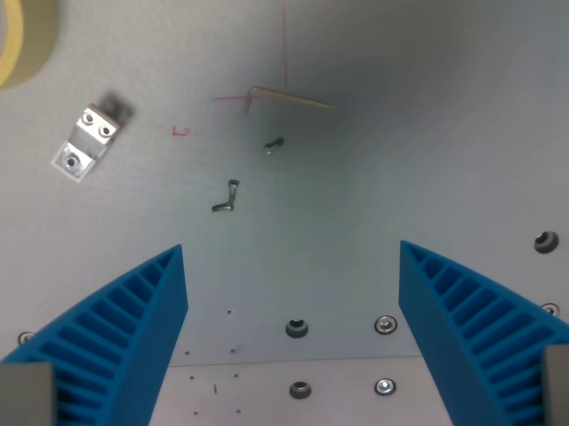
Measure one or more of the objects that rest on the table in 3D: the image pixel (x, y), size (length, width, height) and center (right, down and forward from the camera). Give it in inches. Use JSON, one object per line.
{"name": "silver metal bracket", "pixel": [94, 131], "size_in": [2.1, 0.9, 1.2], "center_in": [-4.9, -1.8, 13.8]}

